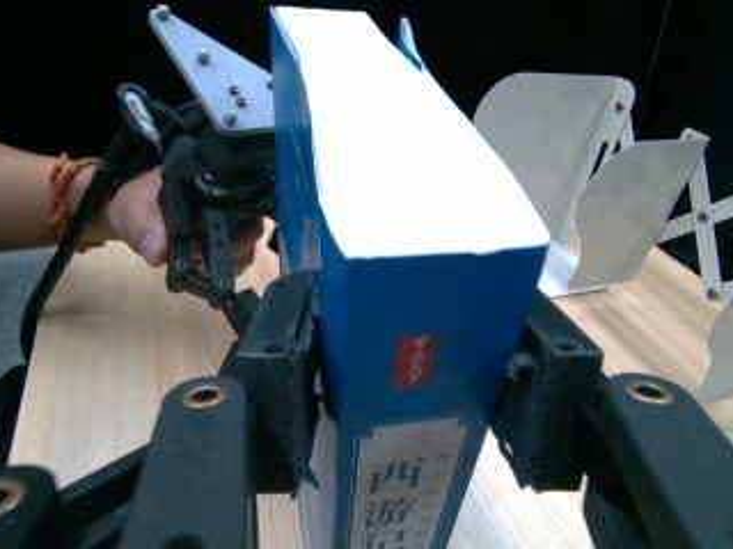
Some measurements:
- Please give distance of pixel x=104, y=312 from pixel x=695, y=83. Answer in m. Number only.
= 1.62
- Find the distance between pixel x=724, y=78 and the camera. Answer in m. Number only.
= 1.35
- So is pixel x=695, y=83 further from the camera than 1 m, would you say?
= Yep
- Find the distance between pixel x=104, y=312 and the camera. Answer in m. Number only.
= 0.39
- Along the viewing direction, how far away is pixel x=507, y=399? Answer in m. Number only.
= 0.08
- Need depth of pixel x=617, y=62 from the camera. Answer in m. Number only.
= 1.46
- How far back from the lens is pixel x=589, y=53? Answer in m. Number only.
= 1.44
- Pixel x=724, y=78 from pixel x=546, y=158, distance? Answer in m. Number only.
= 1.26
